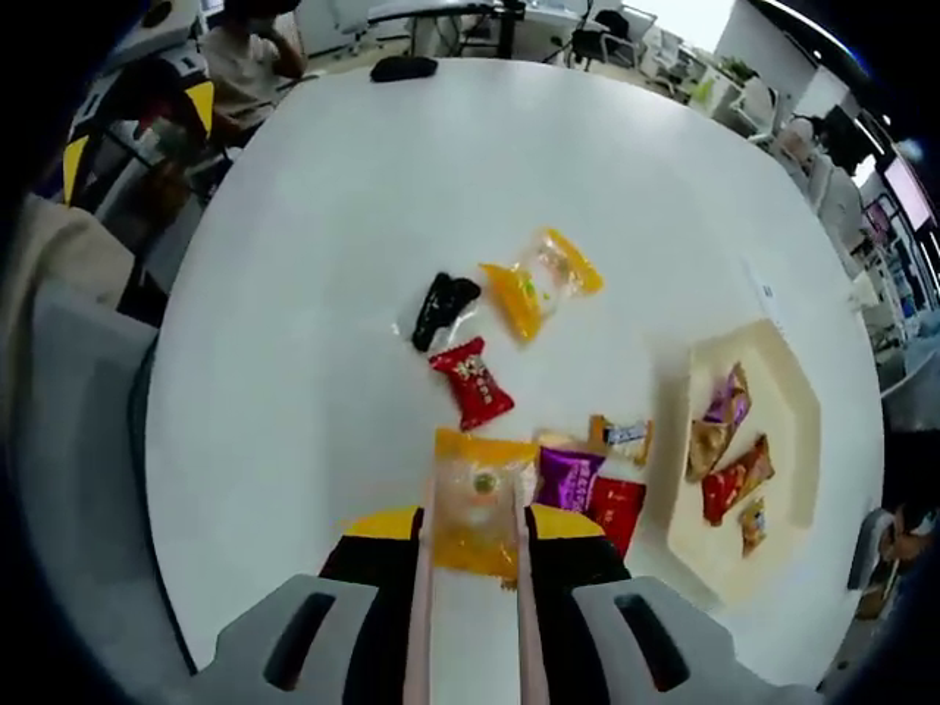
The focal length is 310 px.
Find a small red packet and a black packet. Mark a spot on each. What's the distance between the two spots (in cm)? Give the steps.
Small red packet: at (473, 382), depth ≈ 15.9 cm
Black packet: at (439, 304), depth ≈ 17.5 cm
Offset in the image plane ≈ 4.7 cm
Depth offset = 17.5 - 15.9 = 1.6 cm
Distance = √(offset in the image plane² + depth offset²) = √(4.7² + 1.6²) = 5.0 cm
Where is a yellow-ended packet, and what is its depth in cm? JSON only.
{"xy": [542, 279], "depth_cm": 17.3}
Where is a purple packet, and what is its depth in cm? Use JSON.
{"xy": [552, 476], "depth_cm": 14.5}
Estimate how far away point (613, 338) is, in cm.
18.4
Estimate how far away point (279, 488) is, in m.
0.145
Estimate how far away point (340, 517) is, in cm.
14.4
